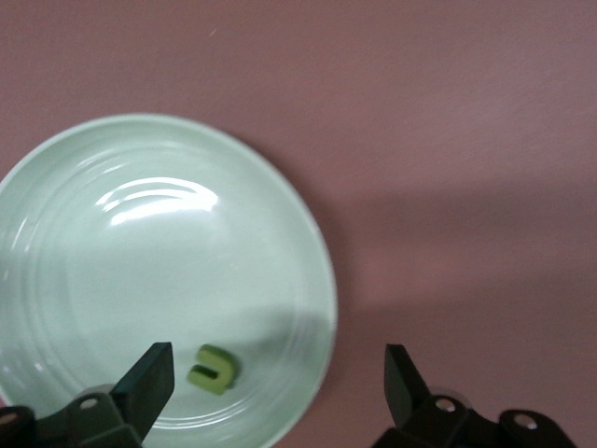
Query: To slide the pale mint-green plate located at <84, 271> toward the centre of the photo, which side of it should I push, right or left?
Result: left
Query: Suppose a toy car drives from the pale mint-green plate located at <84, 271> straight to the photo's left side. Does it have to cross the middle of the photo?
Result: no
